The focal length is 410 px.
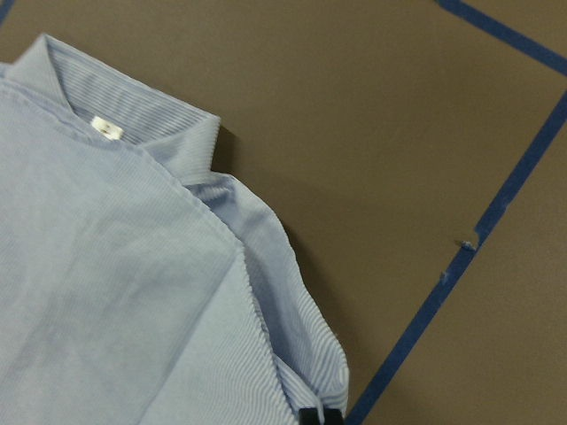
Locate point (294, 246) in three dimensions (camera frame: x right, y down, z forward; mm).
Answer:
(7, 24, 281)

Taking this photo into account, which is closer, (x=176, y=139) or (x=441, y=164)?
(x=441, y=164)

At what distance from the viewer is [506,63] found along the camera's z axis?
26.7 centimetres

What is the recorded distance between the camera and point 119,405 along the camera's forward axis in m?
0.27

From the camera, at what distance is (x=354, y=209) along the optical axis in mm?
277

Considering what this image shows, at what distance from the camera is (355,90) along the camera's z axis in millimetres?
282

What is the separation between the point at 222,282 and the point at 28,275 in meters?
0.16

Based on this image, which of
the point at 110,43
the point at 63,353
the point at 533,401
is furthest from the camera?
the point at 110,43

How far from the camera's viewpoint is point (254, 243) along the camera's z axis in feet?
0.81

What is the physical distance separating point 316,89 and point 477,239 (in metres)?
0.15

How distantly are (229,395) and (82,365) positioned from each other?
0.463ft

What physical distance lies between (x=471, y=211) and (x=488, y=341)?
3.29 inches

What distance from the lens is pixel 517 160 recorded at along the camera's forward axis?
10.35 inches

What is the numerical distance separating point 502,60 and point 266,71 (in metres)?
0.16

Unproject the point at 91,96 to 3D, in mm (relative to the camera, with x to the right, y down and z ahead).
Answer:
(-143, -85, 305)

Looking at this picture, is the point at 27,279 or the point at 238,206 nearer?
the point at 238,206

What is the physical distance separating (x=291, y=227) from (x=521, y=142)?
0.16 m

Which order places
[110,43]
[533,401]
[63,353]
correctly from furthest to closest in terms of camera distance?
[110,43] > [63,353] > [533,401]

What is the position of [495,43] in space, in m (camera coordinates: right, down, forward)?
(0.139, -0.110, 0.269)

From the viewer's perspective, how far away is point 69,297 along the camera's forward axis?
0.28 m

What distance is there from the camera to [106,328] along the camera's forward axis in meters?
0.27

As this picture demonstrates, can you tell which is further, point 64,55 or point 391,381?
point 64,55

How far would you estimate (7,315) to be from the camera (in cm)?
29.4
